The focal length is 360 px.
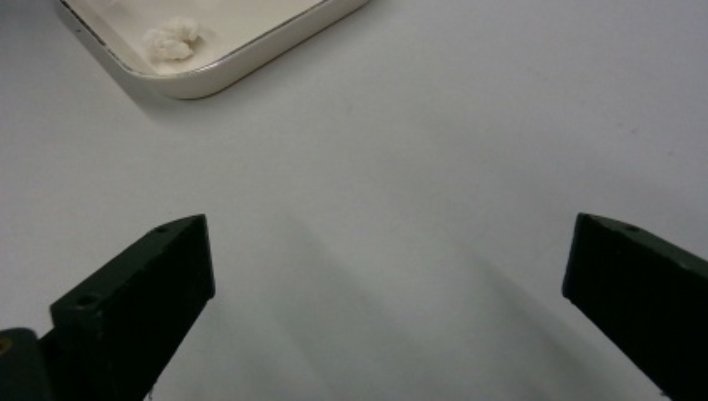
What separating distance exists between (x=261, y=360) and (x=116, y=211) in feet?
0.267

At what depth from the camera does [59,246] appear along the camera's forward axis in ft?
0.424

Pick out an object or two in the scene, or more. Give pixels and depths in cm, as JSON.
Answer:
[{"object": "tray", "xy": [209, 79], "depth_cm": 15.5}]

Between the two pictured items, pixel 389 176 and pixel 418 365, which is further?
pixel 389 176

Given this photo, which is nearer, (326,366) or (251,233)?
(326,366)

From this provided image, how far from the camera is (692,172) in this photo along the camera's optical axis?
0.133m

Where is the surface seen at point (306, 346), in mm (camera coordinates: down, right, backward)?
(44, -14, -108)

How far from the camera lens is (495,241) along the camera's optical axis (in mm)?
123

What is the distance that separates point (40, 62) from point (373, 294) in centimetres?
20.7

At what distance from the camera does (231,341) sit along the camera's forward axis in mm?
109

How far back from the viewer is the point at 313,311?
11.3 cm

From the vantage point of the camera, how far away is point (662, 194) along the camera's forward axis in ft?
0.423

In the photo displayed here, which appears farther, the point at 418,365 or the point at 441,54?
the point at 441,54

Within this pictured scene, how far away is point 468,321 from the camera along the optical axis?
10.9 centimetres

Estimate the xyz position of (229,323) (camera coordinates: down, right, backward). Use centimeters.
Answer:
(3.8, -3.8, -11.2)

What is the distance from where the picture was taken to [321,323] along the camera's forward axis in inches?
4.36

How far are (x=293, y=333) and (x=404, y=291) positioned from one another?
3.7 centimetres

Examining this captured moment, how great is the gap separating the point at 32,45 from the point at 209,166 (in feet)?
0.465
